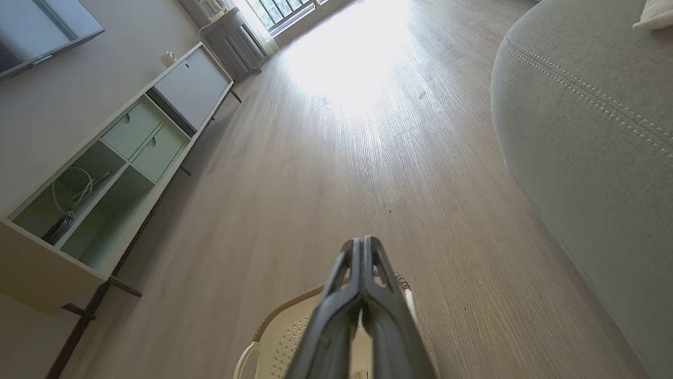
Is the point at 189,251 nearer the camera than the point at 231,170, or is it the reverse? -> The point at 189,251
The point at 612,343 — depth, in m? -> 0.37 meters
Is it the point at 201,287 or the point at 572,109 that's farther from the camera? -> The point at 201,287
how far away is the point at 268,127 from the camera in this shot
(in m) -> 1.77 meters
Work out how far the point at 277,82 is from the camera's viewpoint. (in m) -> 2.36 meters
